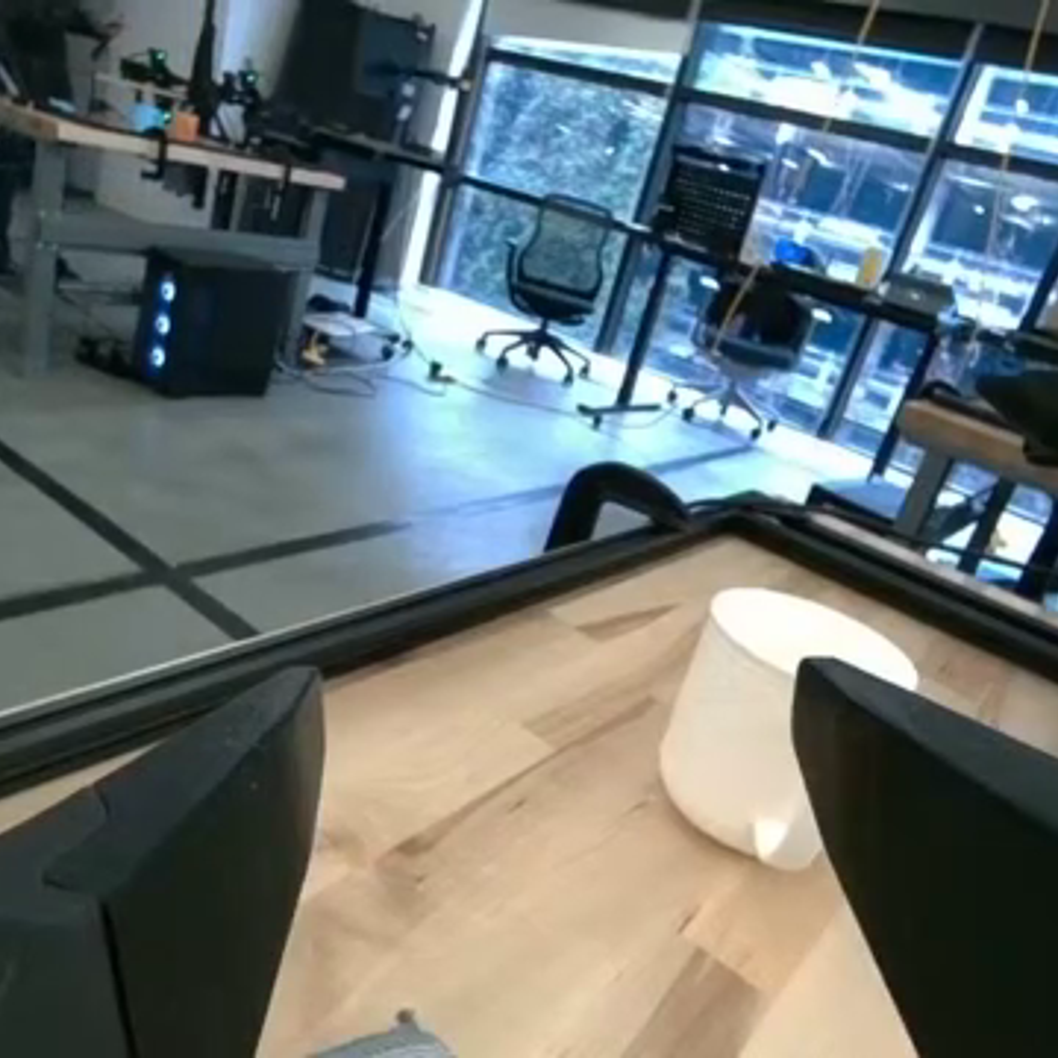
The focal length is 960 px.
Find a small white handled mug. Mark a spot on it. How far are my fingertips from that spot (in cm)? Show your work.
Where the fingertips would meet: pixel (556, 704), depth ≈ 11.0 cm
Small white handled mug: pixel (730, 762), depth ≈ 38.3 cm
Forward = object depth − fingertip depth = 38.3 − 11.0 = 27.3 cm
Right of the fingertips ≈ 9.6 cm
Down from the fingertips ≈ 7.1 cm
Total distance = √(forward² + right² + down²) = √(27.3² + 9.6² + 7.1²) = 29.8 cm
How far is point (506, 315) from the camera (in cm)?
541.8
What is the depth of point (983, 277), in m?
4.322
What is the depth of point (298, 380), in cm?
406.7
